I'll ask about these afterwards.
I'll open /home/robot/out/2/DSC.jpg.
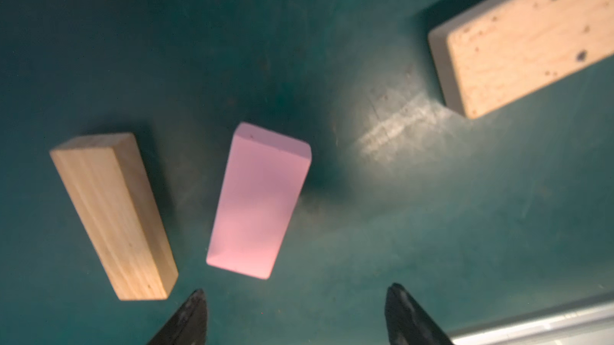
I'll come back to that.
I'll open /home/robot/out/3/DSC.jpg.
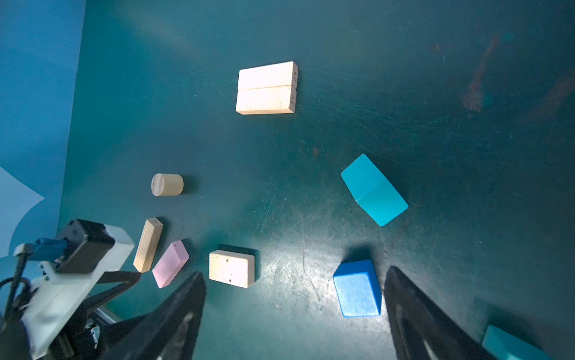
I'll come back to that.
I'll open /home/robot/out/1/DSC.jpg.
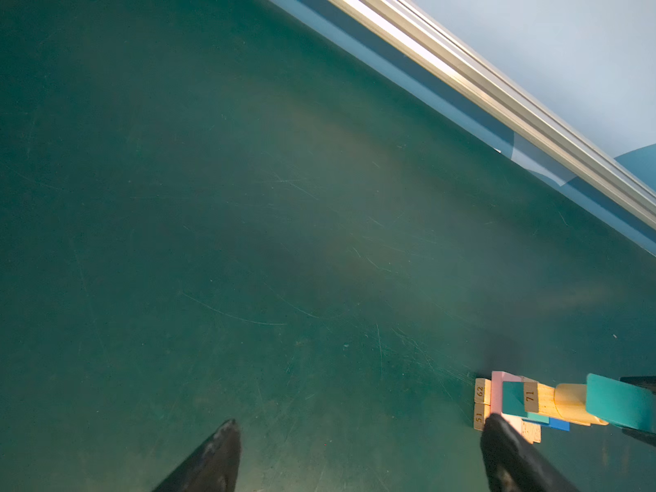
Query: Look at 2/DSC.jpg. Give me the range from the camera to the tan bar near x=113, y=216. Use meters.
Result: 0.105
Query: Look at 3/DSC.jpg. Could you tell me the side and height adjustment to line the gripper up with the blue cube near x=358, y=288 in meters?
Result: right 0.056, then down 0.065
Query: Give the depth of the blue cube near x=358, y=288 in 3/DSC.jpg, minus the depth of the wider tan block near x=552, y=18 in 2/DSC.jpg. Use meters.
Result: 0.084
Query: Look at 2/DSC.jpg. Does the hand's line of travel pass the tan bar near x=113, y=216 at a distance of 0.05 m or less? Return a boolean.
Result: False
